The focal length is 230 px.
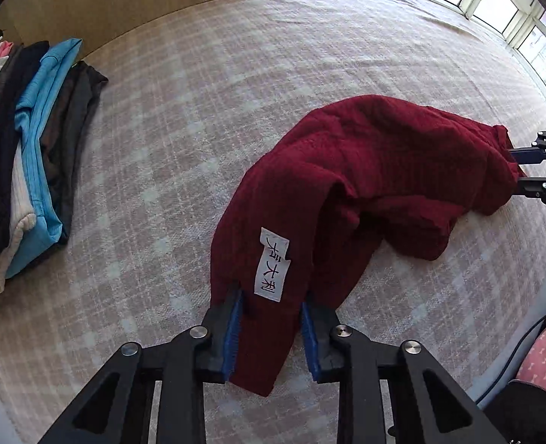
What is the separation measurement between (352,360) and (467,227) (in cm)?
16.8

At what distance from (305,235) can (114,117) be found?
0.779 feet

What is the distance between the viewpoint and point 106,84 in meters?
0.208

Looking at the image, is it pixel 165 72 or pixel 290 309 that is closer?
pixel 290 309

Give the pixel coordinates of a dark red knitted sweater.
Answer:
(369, 166)

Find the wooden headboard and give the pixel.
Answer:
(122, 2)

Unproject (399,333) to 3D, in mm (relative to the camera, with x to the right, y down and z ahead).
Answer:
(87, 76, 129)

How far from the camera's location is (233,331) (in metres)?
0.085

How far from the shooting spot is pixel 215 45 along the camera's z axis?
8.52 inches

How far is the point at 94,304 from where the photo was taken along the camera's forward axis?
14.4cm

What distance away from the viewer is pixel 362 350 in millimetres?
66

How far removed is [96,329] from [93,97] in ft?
0.819

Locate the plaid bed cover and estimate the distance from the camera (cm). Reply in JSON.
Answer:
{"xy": [207, 94], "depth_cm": 19.3}

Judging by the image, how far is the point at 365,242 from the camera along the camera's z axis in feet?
0.448

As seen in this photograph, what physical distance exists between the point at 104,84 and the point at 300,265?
1.083 feet

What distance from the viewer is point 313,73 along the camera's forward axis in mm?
200

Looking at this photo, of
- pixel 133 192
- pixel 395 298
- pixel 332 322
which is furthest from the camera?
pixel 133 192

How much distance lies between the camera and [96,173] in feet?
0.571

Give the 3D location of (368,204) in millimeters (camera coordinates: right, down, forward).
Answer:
(55, -10, 128)

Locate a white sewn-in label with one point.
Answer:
[272, 262]

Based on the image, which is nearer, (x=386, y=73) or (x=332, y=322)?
(x=332, y=322)
